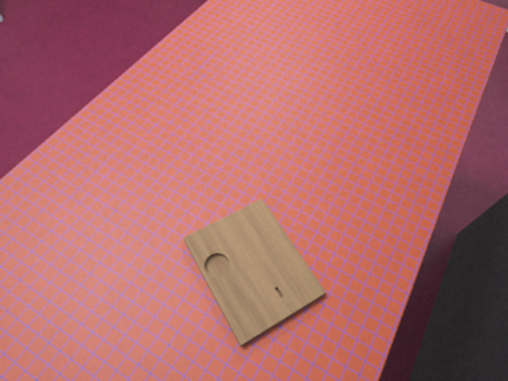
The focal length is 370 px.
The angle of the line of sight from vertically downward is 31°.
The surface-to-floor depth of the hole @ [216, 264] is 0.7 cm.
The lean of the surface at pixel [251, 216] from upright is 90°.
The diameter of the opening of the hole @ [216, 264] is 3.3 cm.
